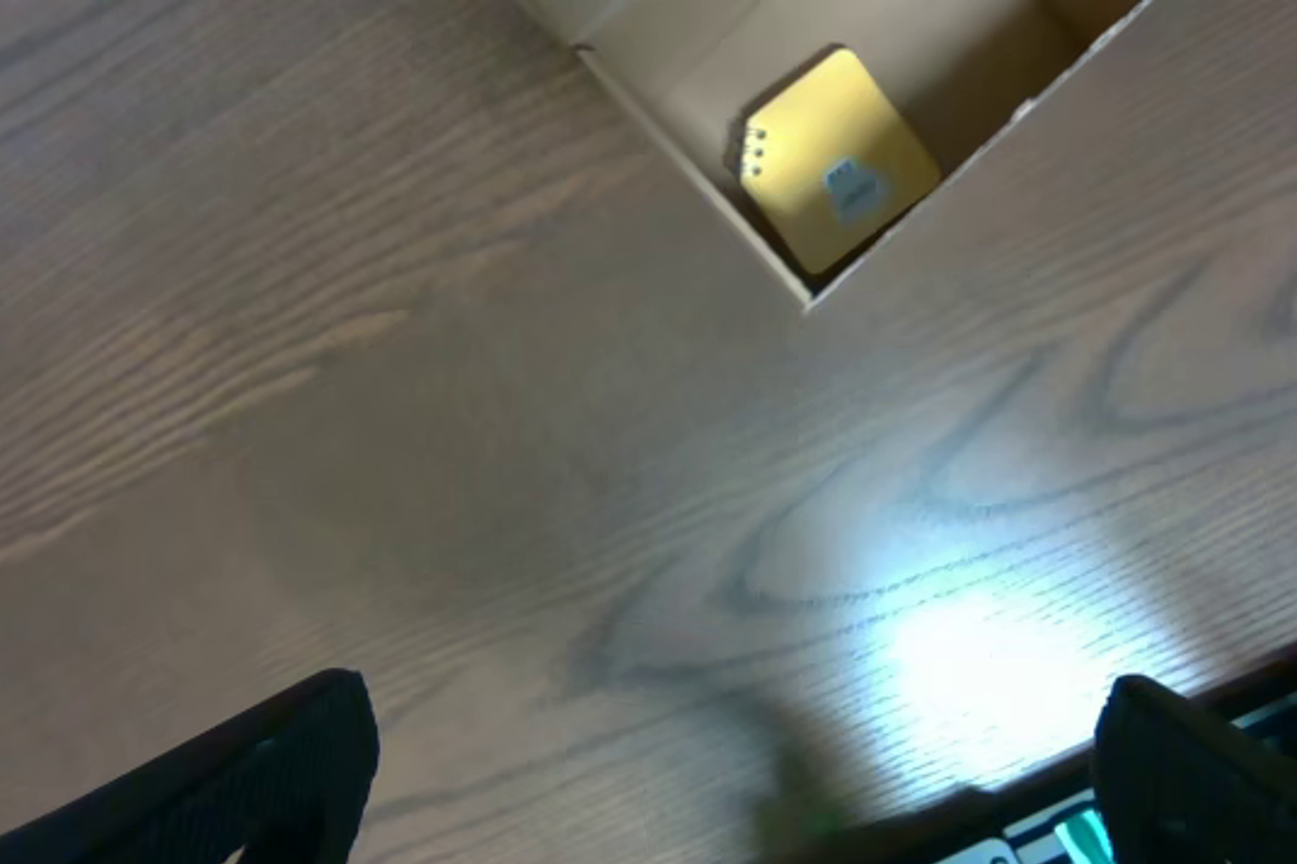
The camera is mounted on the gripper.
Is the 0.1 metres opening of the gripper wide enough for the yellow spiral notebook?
yep
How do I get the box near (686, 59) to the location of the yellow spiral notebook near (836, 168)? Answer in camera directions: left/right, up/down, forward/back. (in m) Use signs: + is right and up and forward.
0.07, -0.06, -0.01
